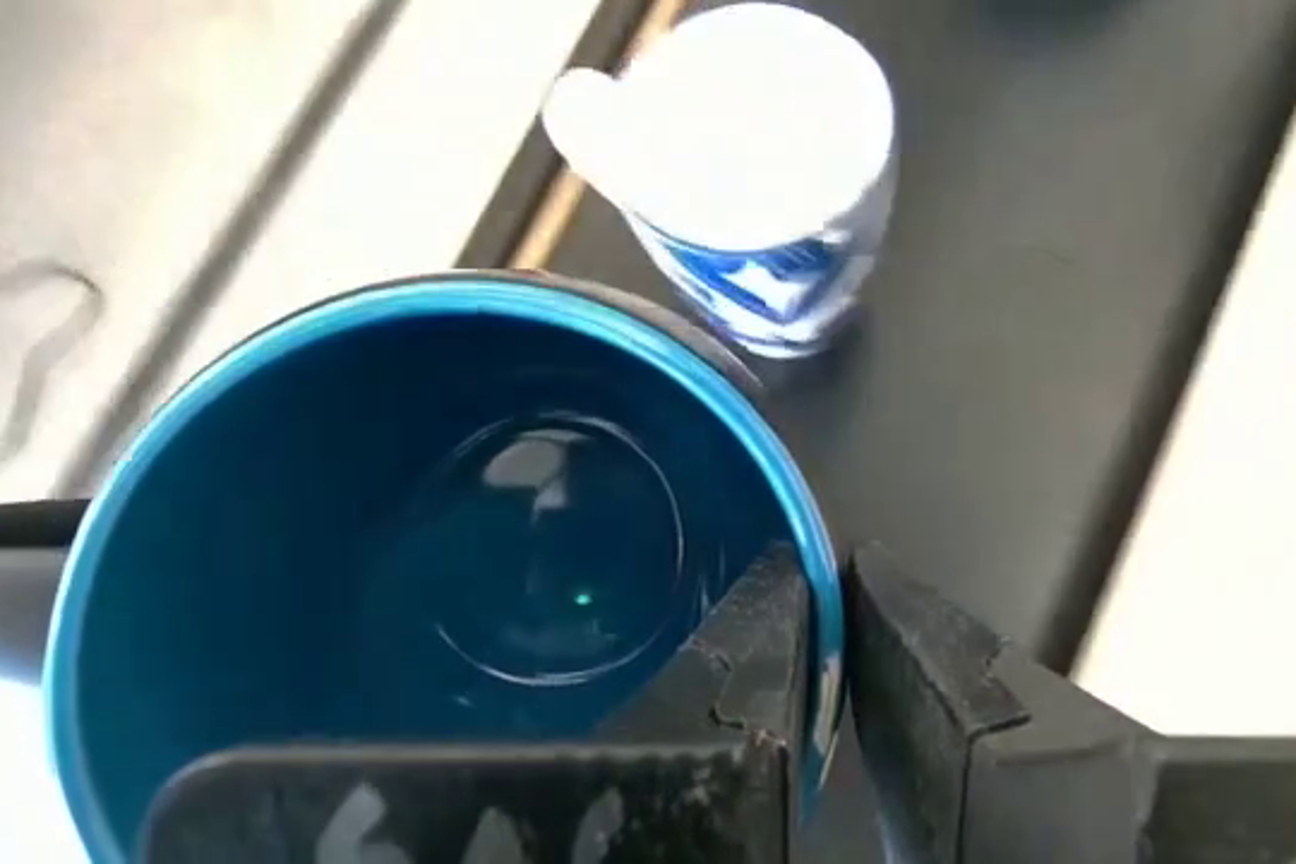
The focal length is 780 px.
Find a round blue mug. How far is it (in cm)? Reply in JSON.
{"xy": [435, 514], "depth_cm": 14.7}
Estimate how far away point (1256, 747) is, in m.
0.035
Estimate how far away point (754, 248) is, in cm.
20.9
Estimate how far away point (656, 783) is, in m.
0.035
